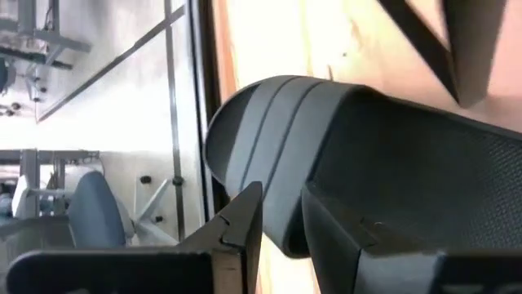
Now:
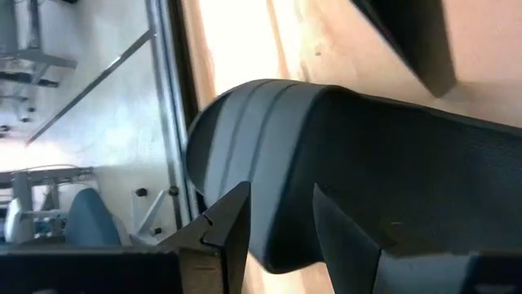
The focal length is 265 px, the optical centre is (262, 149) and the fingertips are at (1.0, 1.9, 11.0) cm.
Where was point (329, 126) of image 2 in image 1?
[354, 124]
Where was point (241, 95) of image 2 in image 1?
[269, 88]
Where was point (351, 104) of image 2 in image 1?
[377, 105]
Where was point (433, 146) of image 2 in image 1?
[456, 152]
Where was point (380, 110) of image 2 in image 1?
[406, 113]
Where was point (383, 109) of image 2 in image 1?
[408, 112]
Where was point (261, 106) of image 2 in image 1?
[290, 101]
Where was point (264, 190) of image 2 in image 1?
[288, 182]
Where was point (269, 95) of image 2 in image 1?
[298, 91]
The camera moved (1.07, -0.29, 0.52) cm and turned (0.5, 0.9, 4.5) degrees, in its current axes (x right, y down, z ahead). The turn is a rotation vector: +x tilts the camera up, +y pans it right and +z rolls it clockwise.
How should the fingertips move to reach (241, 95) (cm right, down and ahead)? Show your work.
In image 1: (269, 88)
Lens distortion: small
Corrected for the turn = (269, 88) rotated by (-0.5, -0.9, -4.5) degrees = (260, 90)
Disparity in x = 260 - 241 = 19 px
Pixels from centre = 260 - 262 = -2 px
Depth = (focal length * move right - pixels from centre * move ahead) / disparity = (265 * 1.07 - (-2) * 0.52) / 19 = (283.55 - (-1.04)) / 19 = 284.59 / 19 = 15.0 cm
Right of the camera = (x - centre x) * depth / focal length = (241 - 262) * 15.0 / 265 = -1.2 cm
Down from the camera = (y - centre y) * depth / focal length = (95 - 149) * 15.0 / 265 = -3.1 cm
From the fingertips = (right, down, depth) - fingertips = (-1.2, -3.1, 15.0) - (1.0, 1.9, 11.0) = (-2.2, -5.0, 4.0) cm
Between the fingers? no
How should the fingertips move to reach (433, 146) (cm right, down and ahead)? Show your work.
In image 1: (456, 152)
Lens distortion: small
Corrected for the turn = (456, 152) rotated by (-0.5, -0.9, -4.5) degrees = (449, 139)
Disparity in x = 449 - 433 = 16 px
Pixels from centre = 449 - 262 = 187 px
Depth = (focal length * move right - pixels from centre * move ahead) / disparity = (265 * 1.07 - 187 * 0.52) / 16 = (283.55 - 97.24) / 16 = 186.31 / 16 = 11.6 cm
Right of the camera = (x - centre x) * depth / focal length = (433 - 262) * 11.6 / 265 = 7.5 cm
Down from the camera = (y - centre y) * depth / focal length = (146 - 149) * 11.6 / 265 = -0.1 cm
From the fingertips = (right, down, depth) - fingertips = (7.5, -0.1, 11.6) - (1.0, 1.9, 11.0) = (6.5, -2.0, 0.6) cm
Between the fingers? no
